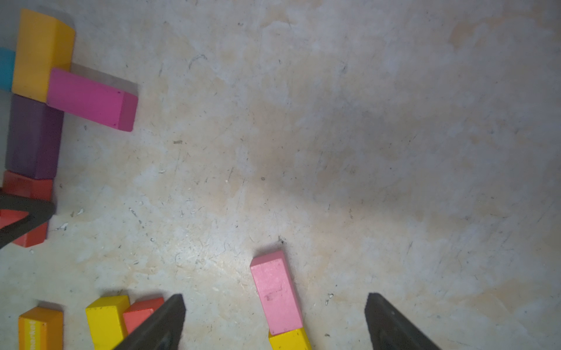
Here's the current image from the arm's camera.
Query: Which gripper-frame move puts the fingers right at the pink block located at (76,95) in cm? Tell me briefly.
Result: 15.3 centimetres left, 7.7 centimetres up and 9.7 centimetres forward from the fingertips.
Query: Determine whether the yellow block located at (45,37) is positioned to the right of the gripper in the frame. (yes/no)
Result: No.
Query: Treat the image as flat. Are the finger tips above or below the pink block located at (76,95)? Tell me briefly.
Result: In the image, the finger tips are below the pink block located at (76,95).
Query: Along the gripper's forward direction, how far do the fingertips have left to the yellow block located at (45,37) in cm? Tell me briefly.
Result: Roughly 10.9 centimetres.
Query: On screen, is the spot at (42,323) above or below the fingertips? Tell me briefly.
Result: In the photo, the spot at (42,323) is below the fingertips.
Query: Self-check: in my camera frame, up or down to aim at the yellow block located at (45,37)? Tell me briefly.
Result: Direction: up.
